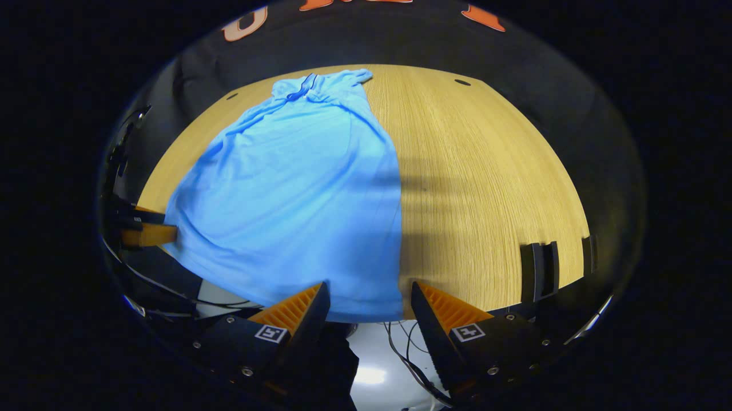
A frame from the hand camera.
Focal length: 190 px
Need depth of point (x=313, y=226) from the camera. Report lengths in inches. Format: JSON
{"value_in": 6.3}
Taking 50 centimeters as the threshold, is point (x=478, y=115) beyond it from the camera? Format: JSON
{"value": false}
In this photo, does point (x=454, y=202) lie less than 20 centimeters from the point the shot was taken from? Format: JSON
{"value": true}
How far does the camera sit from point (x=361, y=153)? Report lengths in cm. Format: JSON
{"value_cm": 19.6}
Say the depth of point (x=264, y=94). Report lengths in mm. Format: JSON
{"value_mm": 355}
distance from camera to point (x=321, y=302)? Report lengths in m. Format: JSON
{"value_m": 0.112}
